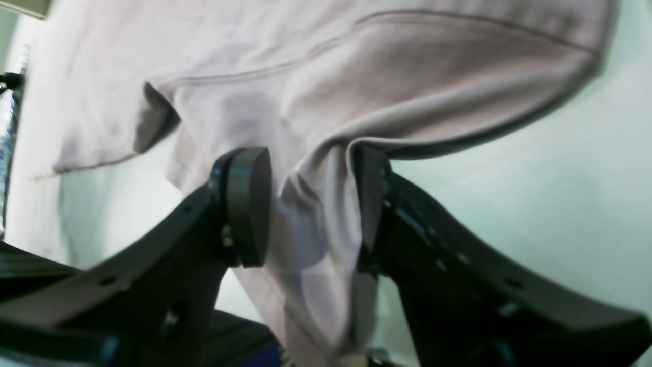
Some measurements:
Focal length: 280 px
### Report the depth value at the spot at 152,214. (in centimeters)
23

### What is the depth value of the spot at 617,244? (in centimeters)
8

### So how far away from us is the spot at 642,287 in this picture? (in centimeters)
7

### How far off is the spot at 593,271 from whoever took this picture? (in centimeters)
8

